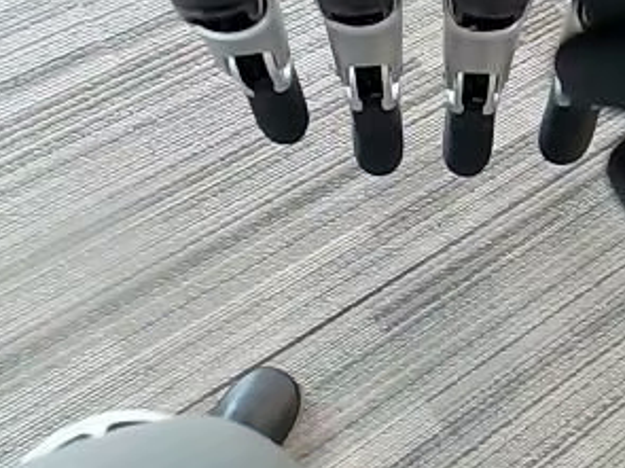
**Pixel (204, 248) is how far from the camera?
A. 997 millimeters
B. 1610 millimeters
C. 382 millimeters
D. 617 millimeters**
D

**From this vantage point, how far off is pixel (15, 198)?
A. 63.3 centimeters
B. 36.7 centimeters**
A

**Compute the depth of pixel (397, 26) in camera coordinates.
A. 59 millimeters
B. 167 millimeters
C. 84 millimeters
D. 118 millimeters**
B

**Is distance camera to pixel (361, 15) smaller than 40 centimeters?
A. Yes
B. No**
A

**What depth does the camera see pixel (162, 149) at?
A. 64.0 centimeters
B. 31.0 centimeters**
A

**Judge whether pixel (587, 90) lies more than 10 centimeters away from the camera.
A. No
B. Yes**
A

